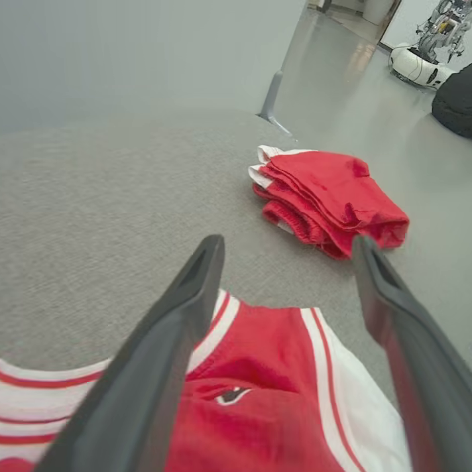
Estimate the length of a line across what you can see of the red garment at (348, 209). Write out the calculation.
Real size ≈ 17.1 cm
Endpoints: (262, 166), (404, 237)
Apparent size = √((404 − 262)² + (237 − 166)²) = 159 px
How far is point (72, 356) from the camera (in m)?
0.18
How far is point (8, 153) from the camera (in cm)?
23.8
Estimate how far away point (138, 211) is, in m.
0.27
